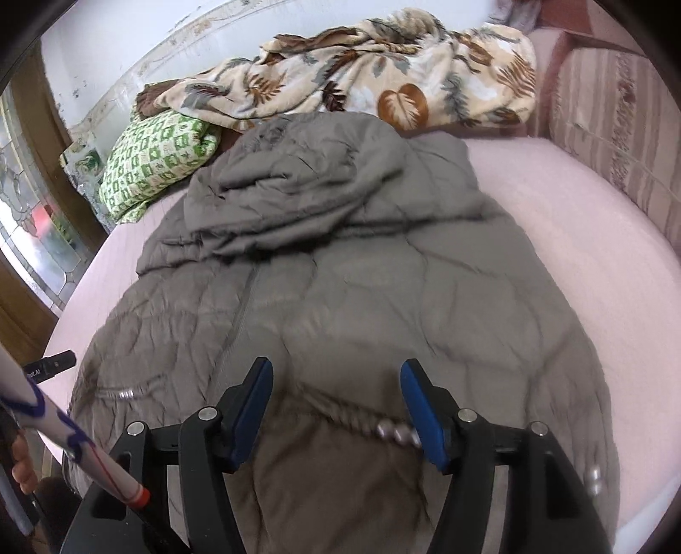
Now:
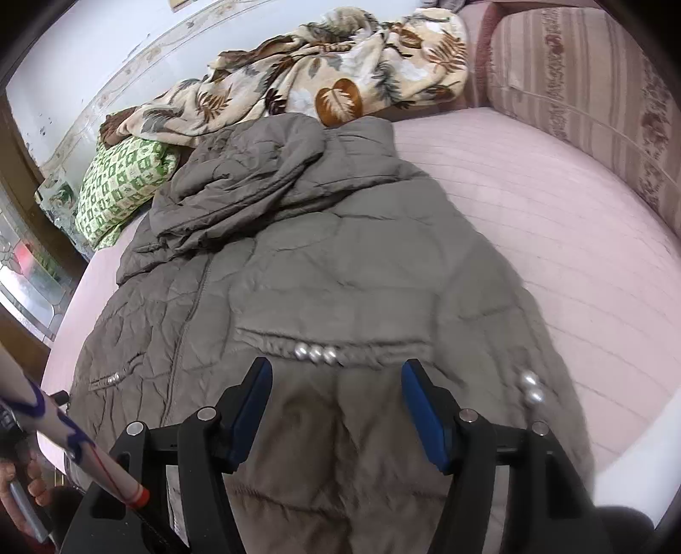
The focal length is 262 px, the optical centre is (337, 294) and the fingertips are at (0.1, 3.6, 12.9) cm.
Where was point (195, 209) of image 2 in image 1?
[244, 211]
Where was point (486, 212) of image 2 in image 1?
[561, 269]
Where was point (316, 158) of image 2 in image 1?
[395, 174]
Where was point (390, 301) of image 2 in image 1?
[487, 382]
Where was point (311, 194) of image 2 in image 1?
[387, 216]
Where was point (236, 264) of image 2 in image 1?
[291, 289]
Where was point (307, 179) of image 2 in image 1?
[385, 199]
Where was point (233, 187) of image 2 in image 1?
[294, 191]
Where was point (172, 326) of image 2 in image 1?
[205, 351]
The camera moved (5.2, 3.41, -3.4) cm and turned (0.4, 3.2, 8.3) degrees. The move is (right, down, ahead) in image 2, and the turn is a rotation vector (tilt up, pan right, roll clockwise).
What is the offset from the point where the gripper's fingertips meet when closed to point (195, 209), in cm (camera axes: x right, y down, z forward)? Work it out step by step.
In image 1: (244, 211)
Lens distortion: too large to triangulate
Depth by eye ≈ 25.7 cm
Right of the camera ≈ -16.2 cm
Down from the camera ≈ -9.7 cm
From the fingertips = (right, down, depth) - fingertips = (-16.2, -9.7, 25.7) - (0.1, 3.6, 12.9) = (-16.3, -13.3, 12.8) cm
Between the fingers? no
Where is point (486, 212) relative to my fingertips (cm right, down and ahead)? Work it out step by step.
In image 1: (561, 269)
Lens distortion: too large to triangulate
Depth by eye ≈ 24.2 cm
Right of the camera ≈ 16.3 cm
Down from the camera ≈ -9.0 cm
From the fingertips = (right, down, depth) - fingertips = (16.3, -9.0, 24.2) - (0.1, 3.6, 12.9) = (16.2, -12.6, 11.3) cm
Between the fingers? no
